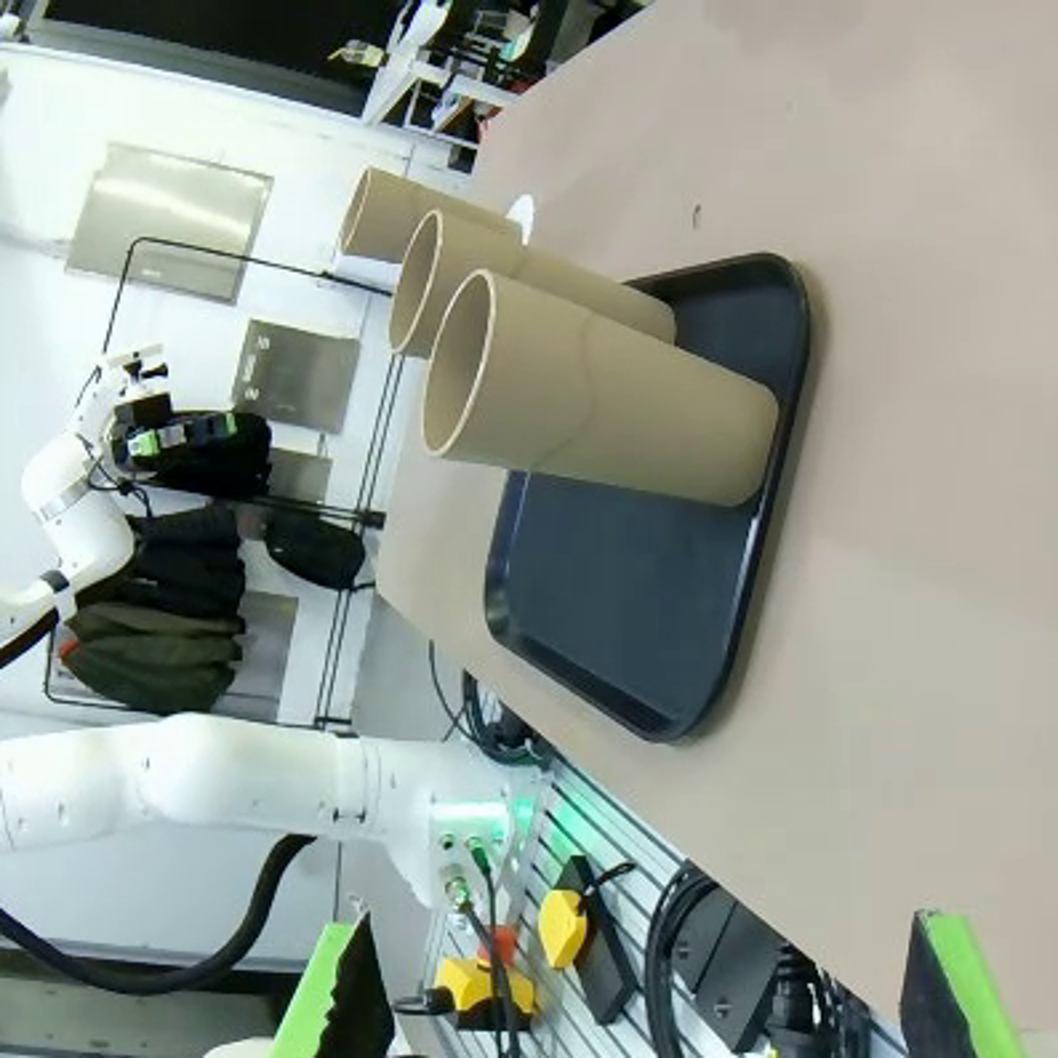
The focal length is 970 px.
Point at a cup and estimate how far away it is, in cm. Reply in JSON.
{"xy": [542, 385], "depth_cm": 38.8}
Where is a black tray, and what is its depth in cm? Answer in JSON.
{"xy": [619, 587], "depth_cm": 58.9}
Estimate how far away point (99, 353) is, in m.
3.608
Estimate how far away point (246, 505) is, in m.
4.044
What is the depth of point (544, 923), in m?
0.859
